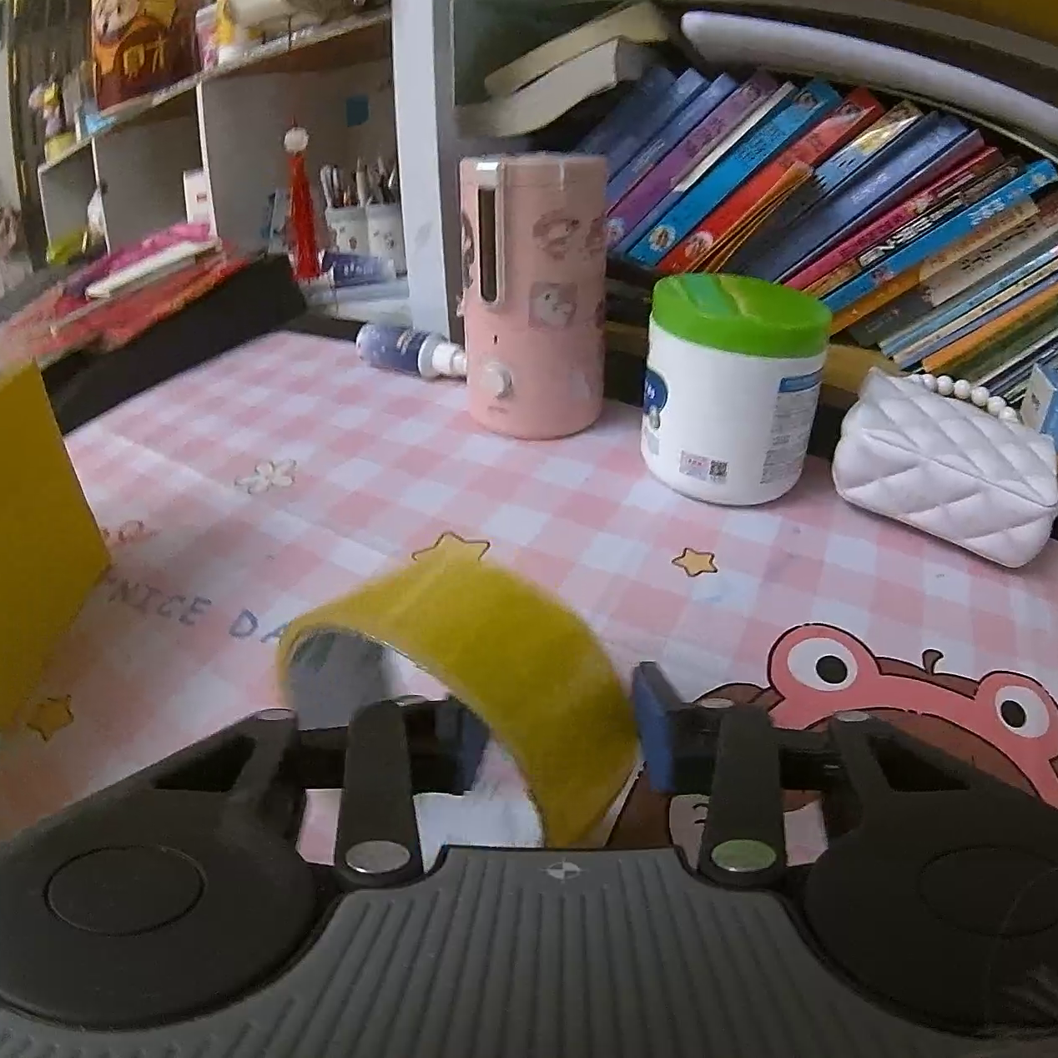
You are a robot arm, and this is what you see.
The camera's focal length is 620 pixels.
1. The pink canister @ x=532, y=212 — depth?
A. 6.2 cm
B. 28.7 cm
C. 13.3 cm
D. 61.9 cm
B
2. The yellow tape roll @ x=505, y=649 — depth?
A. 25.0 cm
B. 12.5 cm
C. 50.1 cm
B
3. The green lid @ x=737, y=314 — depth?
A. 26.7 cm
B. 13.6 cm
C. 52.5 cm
A
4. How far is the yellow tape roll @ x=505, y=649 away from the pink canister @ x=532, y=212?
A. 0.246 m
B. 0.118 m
A
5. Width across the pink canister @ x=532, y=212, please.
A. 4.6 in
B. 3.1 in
B
